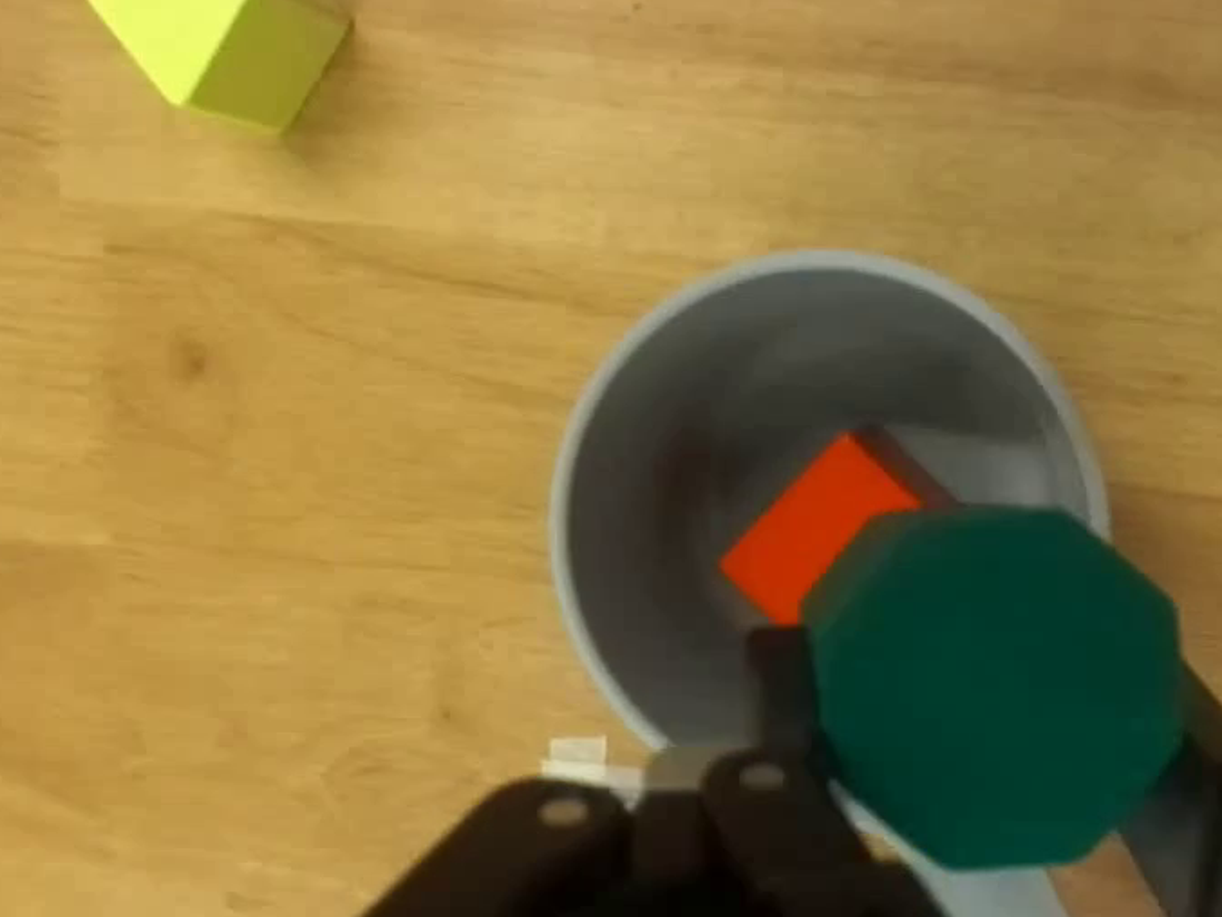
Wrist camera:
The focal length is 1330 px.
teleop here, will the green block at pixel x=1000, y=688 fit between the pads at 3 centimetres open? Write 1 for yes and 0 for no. 0
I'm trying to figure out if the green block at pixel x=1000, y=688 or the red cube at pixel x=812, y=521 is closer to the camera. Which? The green block, I think.
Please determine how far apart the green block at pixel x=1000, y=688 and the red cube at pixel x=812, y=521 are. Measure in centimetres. roughly 8 centimetres
